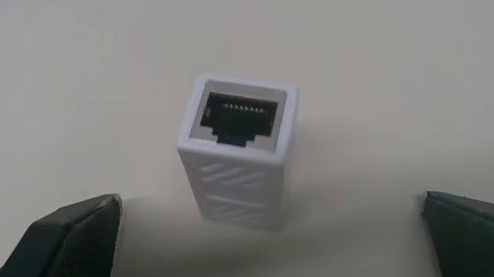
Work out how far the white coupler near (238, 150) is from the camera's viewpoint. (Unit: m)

0.077 meters.

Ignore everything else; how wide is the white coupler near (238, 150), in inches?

0.8 inches.

